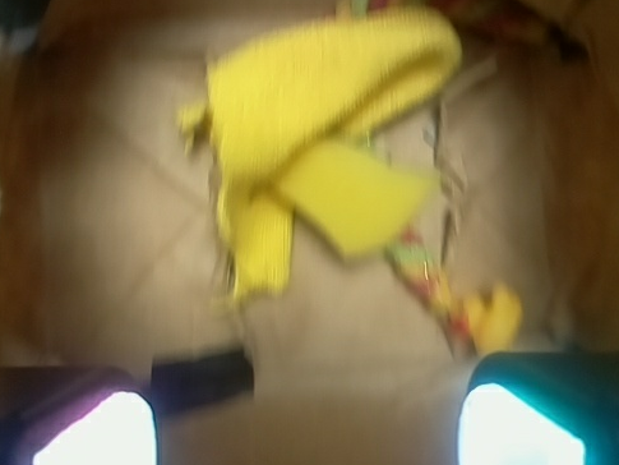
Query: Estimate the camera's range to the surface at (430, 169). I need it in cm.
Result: Approx. 21 cm
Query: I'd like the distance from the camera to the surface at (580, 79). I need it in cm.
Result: Approx. 19 cm
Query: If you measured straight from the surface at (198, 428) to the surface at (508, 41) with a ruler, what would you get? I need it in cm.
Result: Approx. 24 cm
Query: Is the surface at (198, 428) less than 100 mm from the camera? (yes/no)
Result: No
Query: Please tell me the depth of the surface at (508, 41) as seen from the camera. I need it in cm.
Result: Approx. 21 cm
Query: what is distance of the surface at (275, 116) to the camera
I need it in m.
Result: Approx. 0.15 m
